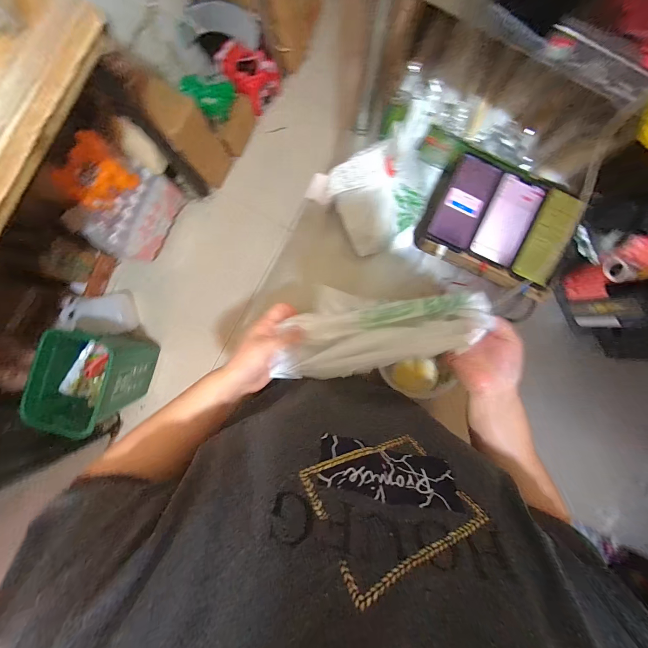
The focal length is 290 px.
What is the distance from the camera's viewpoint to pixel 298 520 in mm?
205

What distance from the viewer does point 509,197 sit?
50.0 centimetres

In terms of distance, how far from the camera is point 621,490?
0.657m

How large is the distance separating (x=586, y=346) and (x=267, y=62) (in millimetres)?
1524

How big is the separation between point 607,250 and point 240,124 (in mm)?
1424

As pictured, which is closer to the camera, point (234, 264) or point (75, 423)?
point (75, 423)

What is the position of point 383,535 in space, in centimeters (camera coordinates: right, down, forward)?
(4.2, 15.0, 20.5)

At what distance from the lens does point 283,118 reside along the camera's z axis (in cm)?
135.3

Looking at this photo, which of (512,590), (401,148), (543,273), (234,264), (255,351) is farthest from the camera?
(234,264)

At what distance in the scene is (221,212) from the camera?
1.496m

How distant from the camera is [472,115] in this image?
51.1 cm

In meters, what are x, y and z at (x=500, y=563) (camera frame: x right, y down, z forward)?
(0.121, 0.164, 0.199)

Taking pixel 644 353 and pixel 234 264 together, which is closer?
pixel 644 353

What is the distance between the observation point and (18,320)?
1.248m

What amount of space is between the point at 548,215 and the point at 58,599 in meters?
0.720

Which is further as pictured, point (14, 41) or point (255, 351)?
point (14, 41)

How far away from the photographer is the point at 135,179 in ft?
3.480

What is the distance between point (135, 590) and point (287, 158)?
5.322 feet

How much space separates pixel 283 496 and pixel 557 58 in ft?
1.744

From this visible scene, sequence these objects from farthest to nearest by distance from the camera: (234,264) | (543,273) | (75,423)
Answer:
(234,264) > (75,423) > (543,273)

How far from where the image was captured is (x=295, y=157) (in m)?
1.457

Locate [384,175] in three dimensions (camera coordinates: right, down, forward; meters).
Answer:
(0.104, -0.258, 0.502)

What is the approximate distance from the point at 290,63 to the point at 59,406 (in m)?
1.686
